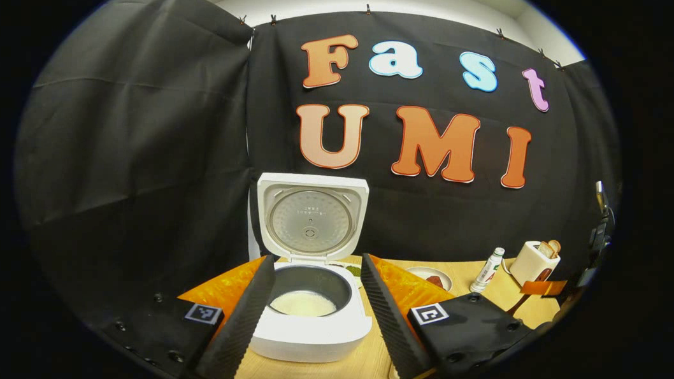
Taking depth into account, the spot at pixel (184,297) and the spot at pixel (292,111) are 1009 mm apart.
The estimated distance from the spot at pixel (185,297) to the spot at pixel (201,44) is 1024 mm.
As the crow flies, the spot at pixel (265,181) to the spot at pixel (176,106) is 536 mm.
The spot at pixel (245,199) has a depth from the camera of 1038 mm.
From the viewpoint of this photo, the spot at pixel (292,111) is 930 mm away.
Of the spot at pixel (265,181) and the spot at pixel (176,106), the lower depth value goes to the spot at pixel (265,181).
